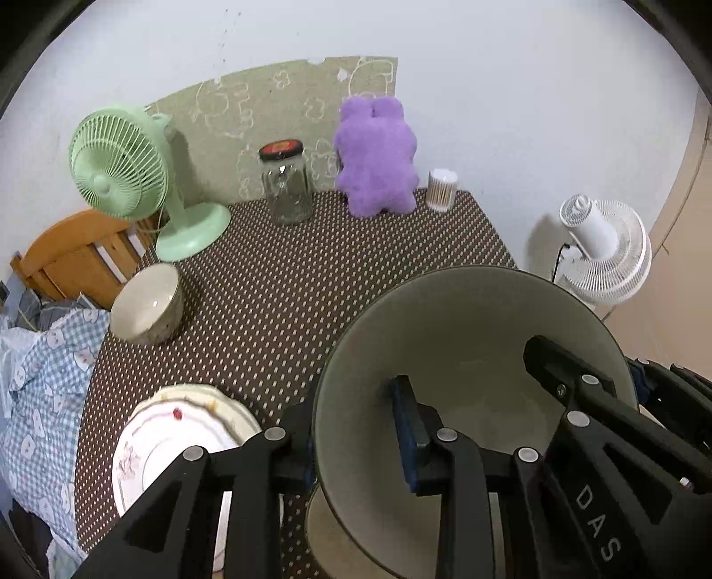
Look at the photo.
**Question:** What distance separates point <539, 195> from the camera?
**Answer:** 54.3 centimetres, roughly.

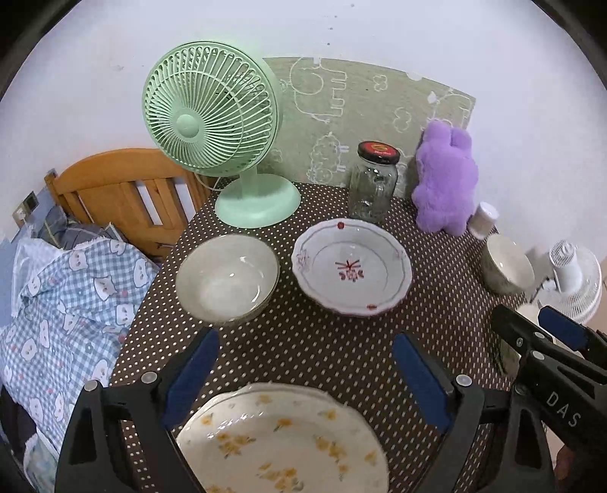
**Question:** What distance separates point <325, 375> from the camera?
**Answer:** 24.7 centimetres, roughly.

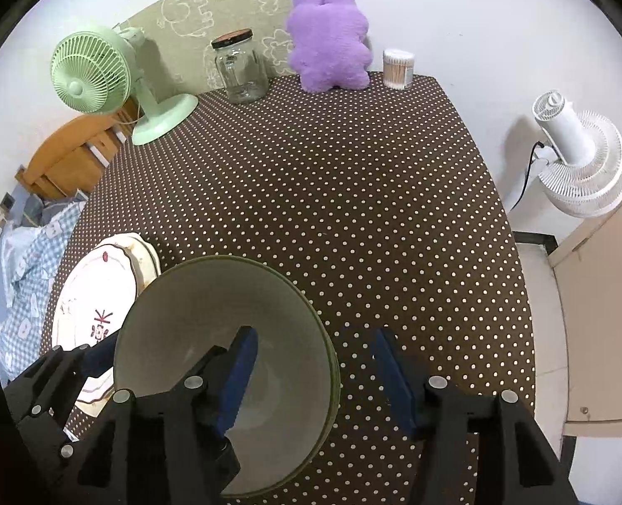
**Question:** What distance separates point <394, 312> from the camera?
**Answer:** 20.1 centimetres, roughly.

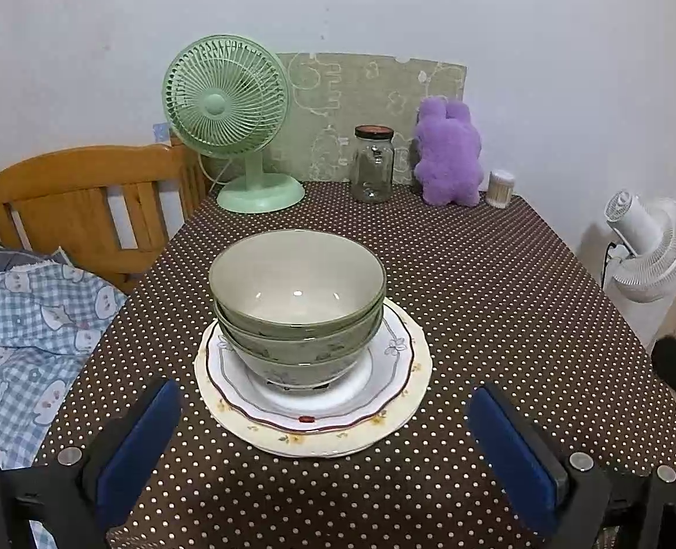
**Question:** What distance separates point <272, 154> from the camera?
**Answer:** 73.2 centimetres, roughly.

